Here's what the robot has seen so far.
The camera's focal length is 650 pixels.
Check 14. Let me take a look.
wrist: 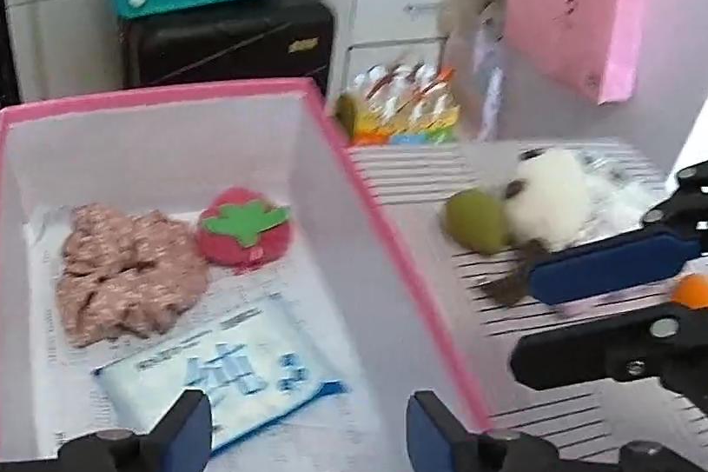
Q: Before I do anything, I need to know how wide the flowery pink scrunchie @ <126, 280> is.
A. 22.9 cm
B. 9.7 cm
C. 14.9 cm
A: B. 9.7 cm
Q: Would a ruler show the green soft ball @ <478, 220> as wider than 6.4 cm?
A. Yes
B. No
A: B. No
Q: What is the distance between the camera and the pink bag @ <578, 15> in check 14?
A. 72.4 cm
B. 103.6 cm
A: B. 103.6 cm
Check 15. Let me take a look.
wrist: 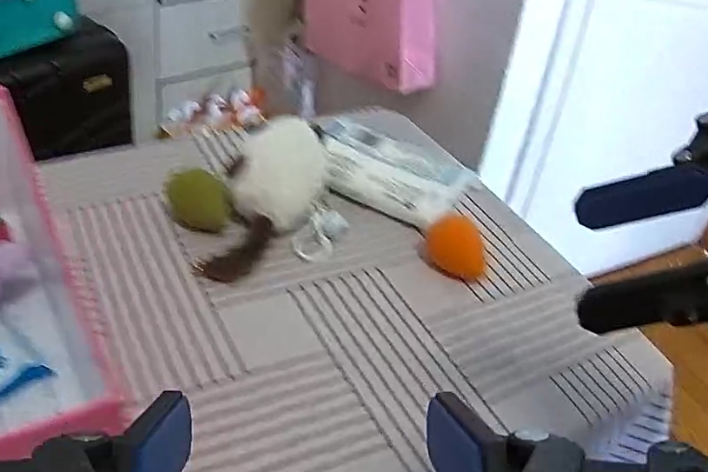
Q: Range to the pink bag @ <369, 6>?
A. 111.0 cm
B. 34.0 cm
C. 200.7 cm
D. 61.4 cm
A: A. 111.0 cm
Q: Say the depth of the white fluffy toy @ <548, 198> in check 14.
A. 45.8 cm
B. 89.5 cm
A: A. 45.8 cm
